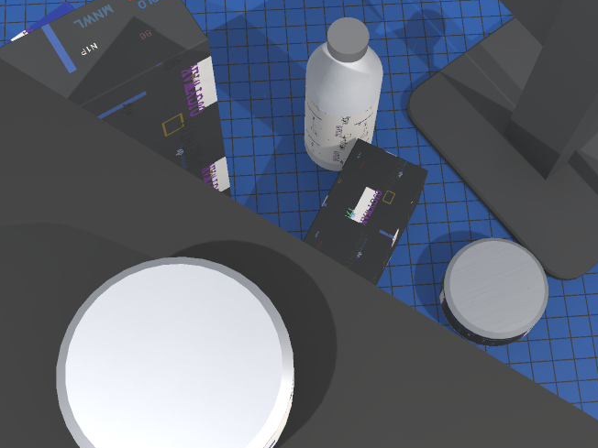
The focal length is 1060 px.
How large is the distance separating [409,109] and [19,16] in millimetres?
362

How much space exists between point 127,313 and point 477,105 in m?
0.603

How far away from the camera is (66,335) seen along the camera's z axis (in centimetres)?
38.7

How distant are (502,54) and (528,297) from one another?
0.235 metres

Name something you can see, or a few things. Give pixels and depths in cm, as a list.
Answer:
- box (367, 210): 83.3 cm
- bottle (341, 93): 79.2 cm
- can (176, 364): 38.0 cm

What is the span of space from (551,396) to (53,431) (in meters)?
0.192

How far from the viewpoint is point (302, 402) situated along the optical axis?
411 millimetres

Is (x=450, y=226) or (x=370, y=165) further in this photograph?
(x=450, y=226)

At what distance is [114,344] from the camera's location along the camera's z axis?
383mm

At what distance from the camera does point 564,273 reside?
879 millimetres

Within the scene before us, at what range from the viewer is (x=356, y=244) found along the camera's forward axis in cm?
82.3

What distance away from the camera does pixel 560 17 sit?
2.403 ft

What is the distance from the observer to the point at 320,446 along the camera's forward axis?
0.405 metres

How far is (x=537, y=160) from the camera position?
35.37 inches

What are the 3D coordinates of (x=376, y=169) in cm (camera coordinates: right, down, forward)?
(6.2, -4.3, 84.4)

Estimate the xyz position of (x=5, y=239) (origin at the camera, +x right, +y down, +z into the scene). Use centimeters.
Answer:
(-11.8, 0.6, 43.3)
